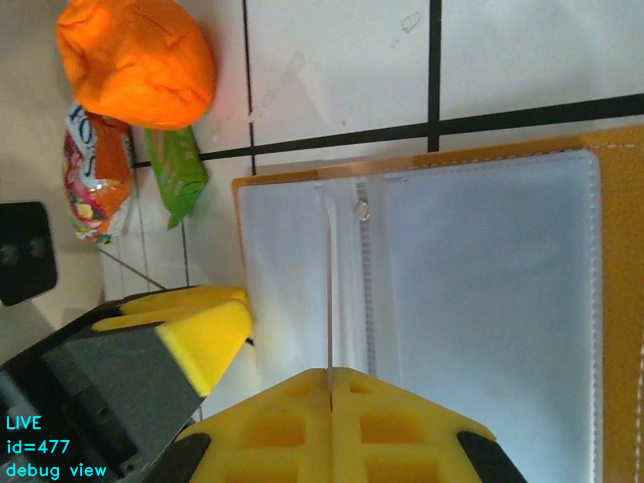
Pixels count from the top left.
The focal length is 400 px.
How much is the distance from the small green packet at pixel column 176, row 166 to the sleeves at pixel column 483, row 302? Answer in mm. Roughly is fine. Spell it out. One hundred eighty-two millimetres
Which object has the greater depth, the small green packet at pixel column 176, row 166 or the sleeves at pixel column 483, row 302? The small green packet
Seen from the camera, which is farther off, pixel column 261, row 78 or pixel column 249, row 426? Pixel column 261, row 78
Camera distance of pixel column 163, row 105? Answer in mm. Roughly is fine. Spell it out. One hundred eighty-one millimetres
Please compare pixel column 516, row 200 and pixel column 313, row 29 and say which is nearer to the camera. Pixel column 516, row 200
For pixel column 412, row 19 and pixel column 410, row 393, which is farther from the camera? Pixel column 412, row 19
